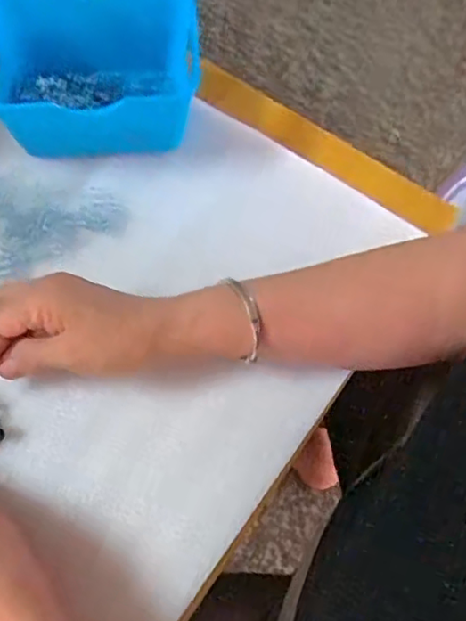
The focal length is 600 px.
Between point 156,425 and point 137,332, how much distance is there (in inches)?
2.80

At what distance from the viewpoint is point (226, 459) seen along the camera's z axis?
1.316 ft

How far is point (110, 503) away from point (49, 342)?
0.115 metres

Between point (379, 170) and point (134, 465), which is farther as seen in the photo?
point (379, 170)

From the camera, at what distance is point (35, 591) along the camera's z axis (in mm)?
315

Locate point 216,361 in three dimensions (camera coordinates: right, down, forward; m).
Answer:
(-0.011, 0.034, 0.394)

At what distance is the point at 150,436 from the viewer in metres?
0.405

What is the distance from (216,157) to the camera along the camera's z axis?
501mm

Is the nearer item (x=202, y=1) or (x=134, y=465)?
(x=134, y=465)

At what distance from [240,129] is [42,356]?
0.245 meters

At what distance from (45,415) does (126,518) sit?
0.091 meters

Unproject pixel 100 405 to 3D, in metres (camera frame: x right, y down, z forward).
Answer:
(-0.093, 0.067, 0.409)

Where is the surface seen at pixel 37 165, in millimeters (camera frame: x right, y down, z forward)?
(-151, -109, 480)

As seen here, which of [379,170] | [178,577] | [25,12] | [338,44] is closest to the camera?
[178,577]

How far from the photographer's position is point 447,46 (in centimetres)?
117.3

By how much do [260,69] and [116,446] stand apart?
3.217ft

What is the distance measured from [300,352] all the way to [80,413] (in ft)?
0.516

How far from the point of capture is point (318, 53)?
1.229 m

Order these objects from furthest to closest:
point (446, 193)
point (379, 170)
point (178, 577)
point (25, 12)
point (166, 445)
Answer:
point (446, 193), point (379, 170), point (25, 12), point (166, 445), point (178, 577)

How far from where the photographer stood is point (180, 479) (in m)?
0.395

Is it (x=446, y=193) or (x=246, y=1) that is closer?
(x=446, y=193)

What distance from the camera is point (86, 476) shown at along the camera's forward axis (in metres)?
0.390

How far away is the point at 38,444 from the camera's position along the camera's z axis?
39.4cm
